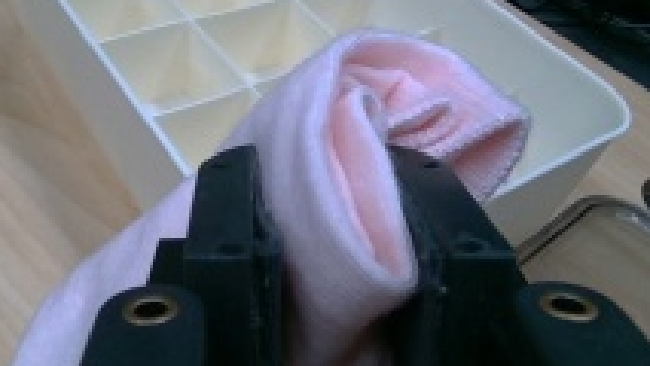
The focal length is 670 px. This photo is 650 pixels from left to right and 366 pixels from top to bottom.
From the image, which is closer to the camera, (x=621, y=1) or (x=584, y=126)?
(x=584, y=126)

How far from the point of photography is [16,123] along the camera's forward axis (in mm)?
325

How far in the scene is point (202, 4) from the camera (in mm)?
396

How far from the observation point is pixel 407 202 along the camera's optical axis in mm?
85

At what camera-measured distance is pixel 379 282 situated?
0.079 m

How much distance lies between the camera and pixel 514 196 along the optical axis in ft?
0.837

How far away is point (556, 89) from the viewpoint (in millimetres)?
326

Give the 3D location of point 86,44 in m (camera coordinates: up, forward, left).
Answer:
(0.058, 0.265, 0.099)

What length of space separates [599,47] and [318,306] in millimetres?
1696

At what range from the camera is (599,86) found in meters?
0.307

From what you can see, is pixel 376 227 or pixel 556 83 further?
pixel 556 83

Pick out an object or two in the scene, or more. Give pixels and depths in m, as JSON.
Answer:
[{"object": "pink cloth", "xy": [349, 187], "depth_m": 0.086}]

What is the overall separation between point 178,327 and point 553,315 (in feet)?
0.119

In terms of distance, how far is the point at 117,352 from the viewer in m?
0.059

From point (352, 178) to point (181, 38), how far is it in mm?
268

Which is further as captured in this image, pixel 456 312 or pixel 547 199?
pixel 547 199

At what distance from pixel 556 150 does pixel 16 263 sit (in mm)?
255

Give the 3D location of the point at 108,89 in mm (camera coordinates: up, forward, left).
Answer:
(38, 262, 88)
